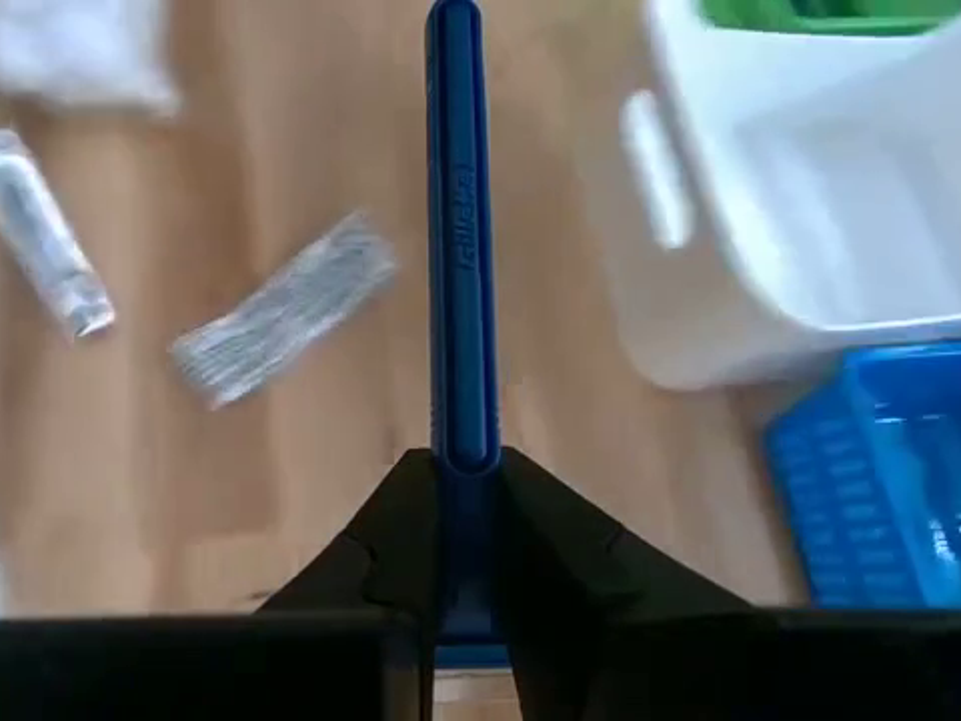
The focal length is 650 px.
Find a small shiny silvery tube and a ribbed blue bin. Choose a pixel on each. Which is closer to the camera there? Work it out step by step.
Small shiny silvery tube: pixel (19, 203), depth ~ 21.9 cm
Ribbed blue bin: pixel (947, 413), depth ~ 27.1 cm
Comparison: 21.9 < 27.1
Closer to the camera: small shiny silvery tube
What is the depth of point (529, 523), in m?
0.076
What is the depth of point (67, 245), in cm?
22.0
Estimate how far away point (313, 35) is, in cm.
28.2
